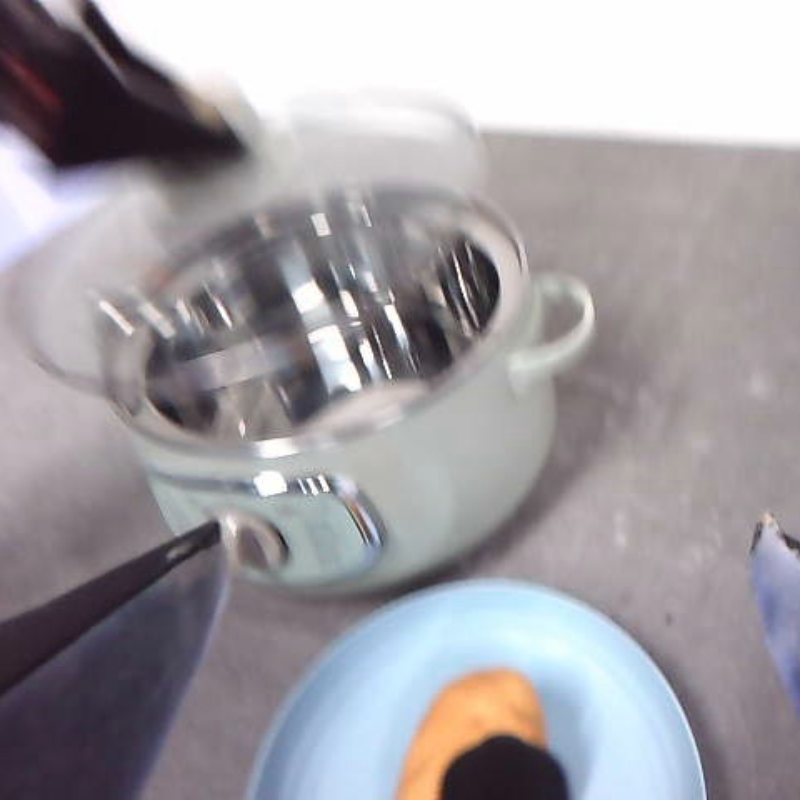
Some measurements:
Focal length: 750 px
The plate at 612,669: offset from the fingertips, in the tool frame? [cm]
The hand-frame displacement from the fingertips to the plate at 612,669 is 6.0 centimeters to the right, 18.5 centimeters down and 18.0 centimeters forward.
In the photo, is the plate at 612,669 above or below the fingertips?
The plate at 612,669 appears below the fingertips in the photo.
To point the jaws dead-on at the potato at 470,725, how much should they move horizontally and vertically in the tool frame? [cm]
Aligning the claw with the potato at 470,725 in the gripper frame takes 0.8 centimeters to the left and 16.5 centimeters down.
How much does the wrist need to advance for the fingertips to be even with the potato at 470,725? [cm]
The approach depth from the fingertips to the potato at 470,725 is about 12.5 centimeters.
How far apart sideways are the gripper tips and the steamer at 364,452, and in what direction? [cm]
The TCP must translate sideways to align with the steamer at 364,452, by 5.8 centimeters to the left.
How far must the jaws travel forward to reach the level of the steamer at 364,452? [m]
Looking down the gripper's axis, the fingertips are behind the steamer at 364,452 by 0.196 meters.
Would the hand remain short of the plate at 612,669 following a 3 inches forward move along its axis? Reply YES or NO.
YES.
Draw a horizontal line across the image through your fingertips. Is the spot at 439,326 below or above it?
In the image, the spot at 439,326 is above the fingertips.
